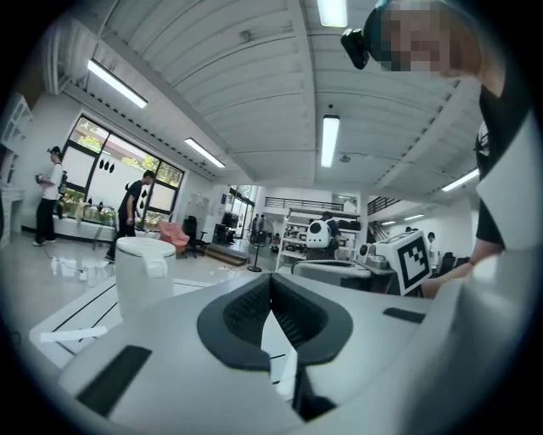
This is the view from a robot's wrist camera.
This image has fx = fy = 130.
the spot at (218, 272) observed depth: 2.62 metres.
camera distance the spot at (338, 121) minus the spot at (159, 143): -1.32 metres.
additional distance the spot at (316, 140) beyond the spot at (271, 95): 0.69 metres.
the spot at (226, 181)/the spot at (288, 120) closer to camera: The spot at (288, 120).
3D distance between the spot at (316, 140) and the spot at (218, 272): 3.36 metres.
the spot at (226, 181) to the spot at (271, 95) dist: 3.63 metres.
